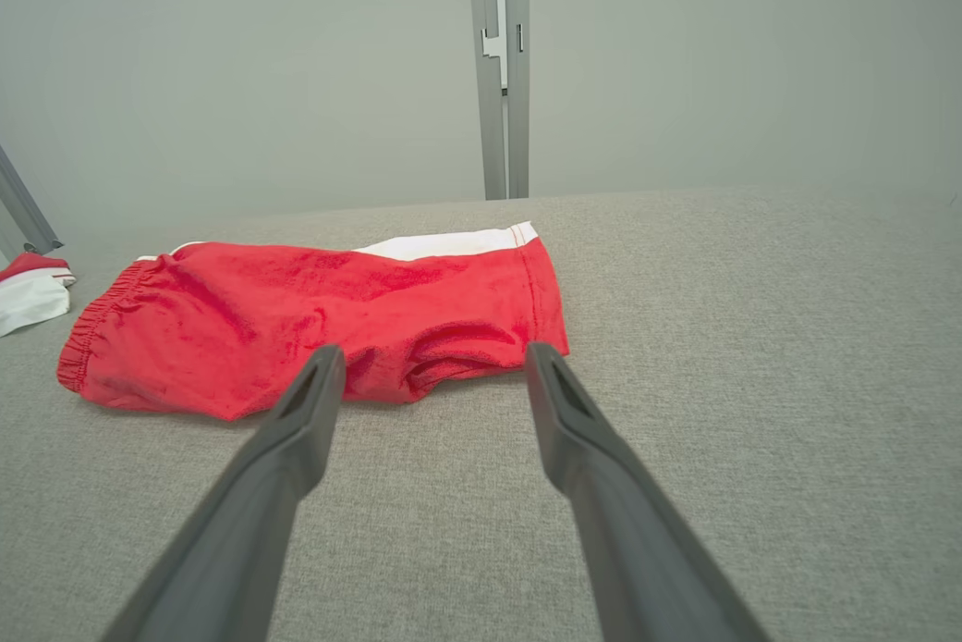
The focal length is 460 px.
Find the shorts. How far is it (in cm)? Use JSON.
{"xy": [306, 304], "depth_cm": 30.2}
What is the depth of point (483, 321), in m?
0.26
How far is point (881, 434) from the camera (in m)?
0.20
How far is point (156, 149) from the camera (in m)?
0.85
